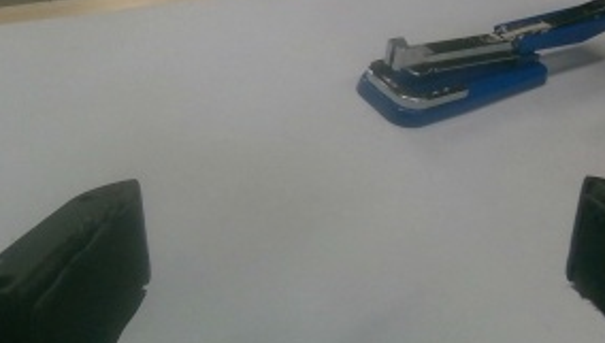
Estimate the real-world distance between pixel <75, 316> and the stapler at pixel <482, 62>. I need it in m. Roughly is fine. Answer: about 0.28 metres
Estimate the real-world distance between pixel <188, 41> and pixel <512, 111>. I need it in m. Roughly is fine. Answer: about 0.23 metres
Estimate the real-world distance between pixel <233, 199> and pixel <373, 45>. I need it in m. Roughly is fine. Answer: about 0.19 metres
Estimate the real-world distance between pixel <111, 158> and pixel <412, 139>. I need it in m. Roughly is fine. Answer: about 0.16 metres
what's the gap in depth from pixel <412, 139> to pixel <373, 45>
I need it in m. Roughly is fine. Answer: about 0.09 metres
